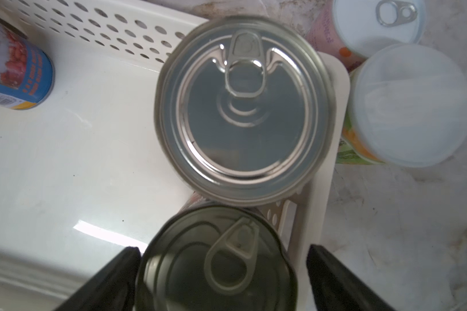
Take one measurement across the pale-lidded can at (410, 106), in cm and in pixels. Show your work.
Actual size ~ 7.4 cm
Edge pixels: (403, 166), (419, 45)
Size in pixels = sqrt((419 - 403)**2 + (166 - 45)**2) = 122 px
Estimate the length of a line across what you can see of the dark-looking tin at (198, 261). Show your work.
Actual size ~ 6.7 cm
Edge pixels: (141, 261), (287, 261)
Size in pixels = 287 - 141 = 146 px
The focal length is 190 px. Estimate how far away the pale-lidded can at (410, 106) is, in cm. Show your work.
Depth = focal length * actual size / size in pixels = 190 * 7.4 / 122 = 11.5 cm
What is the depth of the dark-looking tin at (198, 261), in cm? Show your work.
Depth = focal length * actual size / size in pixels = 190 * 6.7 / 146 = 8.7 cm
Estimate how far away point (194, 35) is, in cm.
9.5
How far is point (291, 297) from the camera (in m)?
0.085
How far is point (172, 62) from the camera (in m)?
0.095
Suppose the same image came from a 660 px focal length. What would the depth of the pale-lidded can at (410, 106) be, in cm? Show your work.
Depth = focal length * actual size / size in pixels = 660 * 7.4 / 122 = 40.0 cm
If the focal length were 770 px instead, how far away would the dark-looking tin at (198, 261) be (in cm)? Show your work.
Depth = focal length * actual size / size in pixels = 770 * 6.7 / 146 = 35.3 cm
